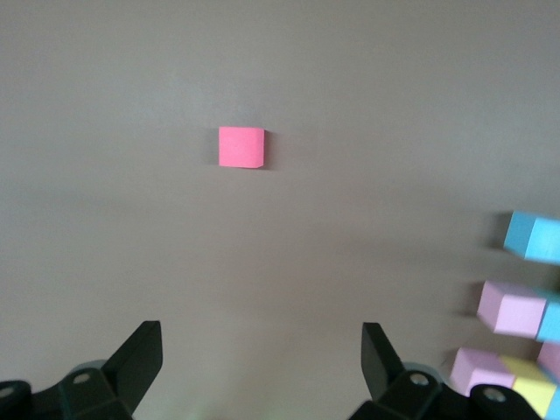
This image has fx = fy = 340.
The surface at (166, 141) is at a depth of 58.8 cm.
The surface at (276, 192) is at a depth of 58.3 cm.
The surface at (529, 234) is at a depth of 49.2 cm.
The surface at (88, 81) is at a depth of 58.4 cm.
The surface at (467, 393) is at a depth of 54.6 cm.
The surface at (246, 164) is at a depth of 52.1 cm.
